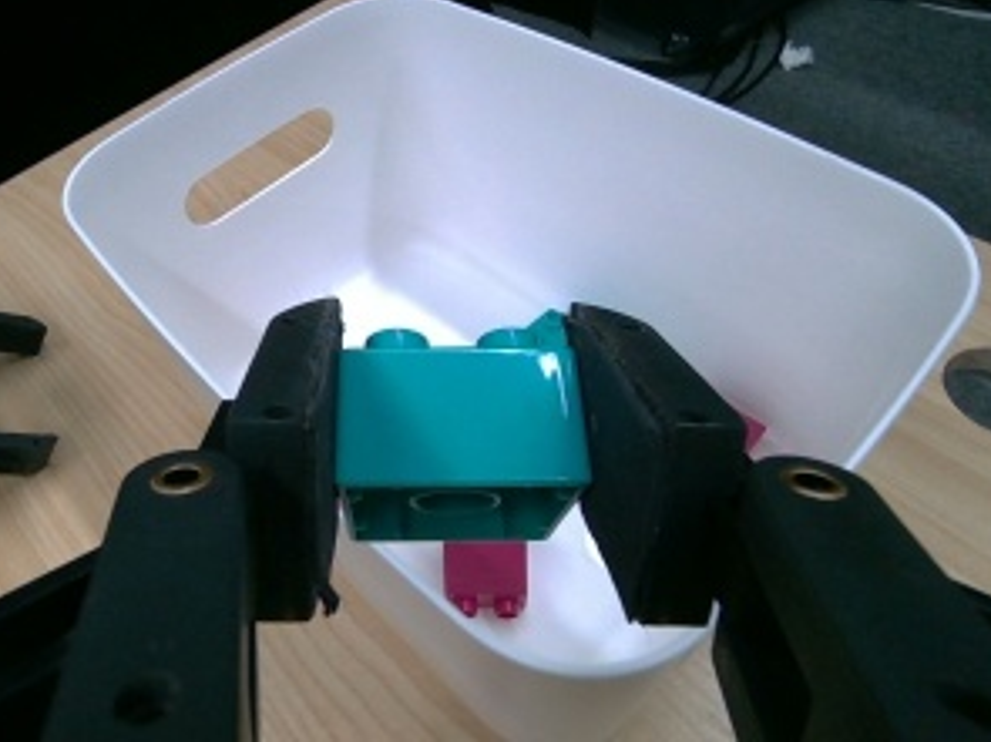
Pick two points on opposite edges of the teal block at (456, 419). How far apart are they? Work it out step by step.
True size ≈ 2.8 cm
Edges: (449, 347), (469, 537)
Apparent size = sqrt((469 - 449)^2 + (537 - 347)^2) = 191 px
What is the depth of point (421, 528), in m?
0.105
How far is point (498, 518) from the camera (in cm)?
10.3
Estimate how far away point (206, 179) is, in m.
0.494
